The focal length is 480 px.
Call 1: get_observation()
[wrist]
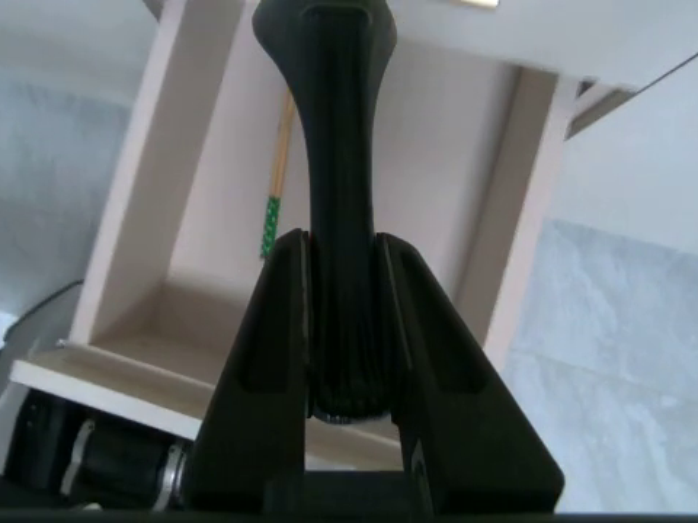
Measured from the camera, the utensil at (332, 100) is 13.5 cm away.
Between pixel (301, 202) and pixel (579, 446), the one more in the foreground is pixel (301, 202).
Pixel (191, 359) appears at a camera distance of 46.9 cm.
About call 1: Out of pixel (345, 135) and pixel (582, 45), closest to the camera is pixel (345, 135).
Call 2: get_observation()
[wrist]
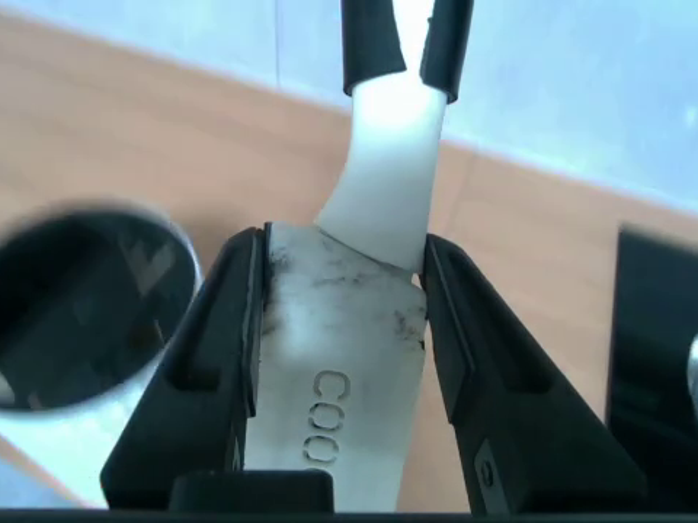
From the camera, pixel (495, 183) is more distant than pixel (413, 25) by 53.1 cm.
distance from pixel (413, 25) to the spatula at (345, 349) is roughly 8.3 cm
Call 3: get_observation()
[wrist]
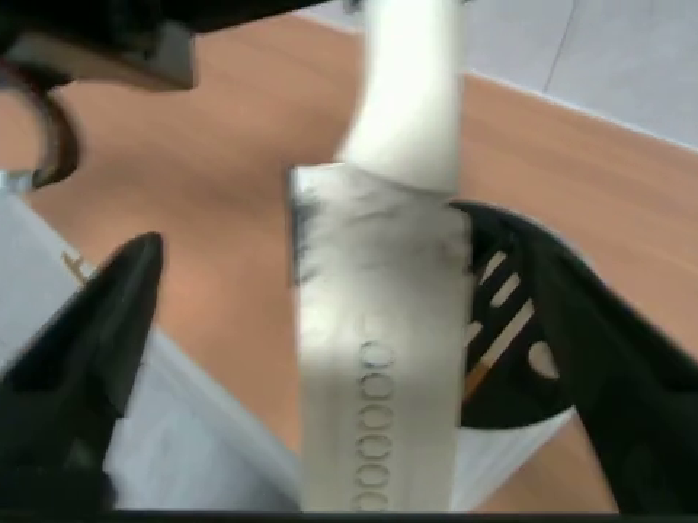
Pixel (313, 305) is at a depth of 11.9 cm.
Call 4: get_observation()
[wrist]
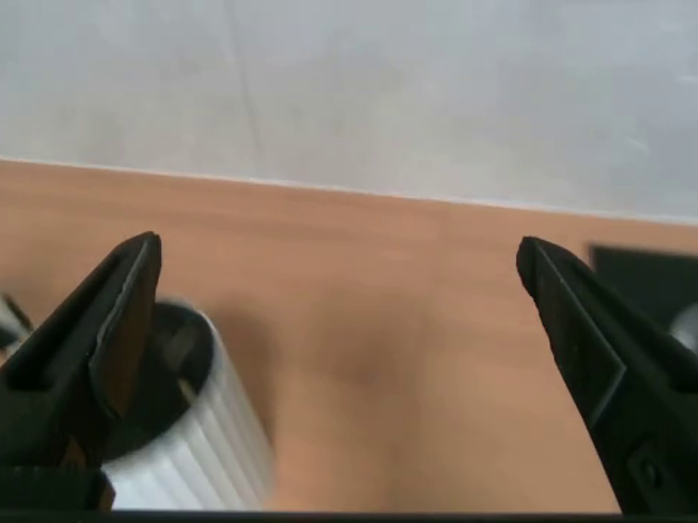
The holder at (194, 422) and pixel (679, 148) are 68.4 cm apart.
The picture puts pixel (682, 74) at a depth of 58.9 cm.
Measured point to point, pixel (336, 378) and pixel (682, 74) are 53.9 cm apart.
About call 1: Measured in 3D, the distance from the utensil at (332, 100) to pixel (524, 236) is 32.0 cm.
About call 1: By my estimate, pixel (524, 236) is 41.6 cm from the camera.
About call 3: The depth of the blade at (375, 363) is 12.1 cm.
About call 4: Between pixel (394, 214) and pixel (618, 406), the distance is 66.2 cm.
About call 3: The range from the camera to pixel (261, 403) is 42.6 cm.
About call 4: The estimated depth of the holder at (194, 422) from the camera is 28.8 cm.
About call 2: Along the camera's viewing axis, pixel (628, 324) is 53.0 cm out.
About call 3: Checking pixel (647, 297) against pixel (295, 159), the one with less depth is pixel (647, 297).
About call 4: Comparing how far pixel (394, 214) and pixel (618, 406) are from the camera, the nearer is pixel (618, 406).
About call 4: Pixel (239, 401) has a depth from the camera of 34.5 cm.
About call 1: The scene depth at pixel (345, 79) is 13.6 cm.
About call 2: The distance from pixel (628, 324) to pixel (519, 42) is 34.1 cm.
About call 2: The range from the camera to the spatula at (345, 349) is 12.0 cm.
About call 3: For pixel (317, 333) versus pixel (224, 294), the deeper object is pixel (224, 294).
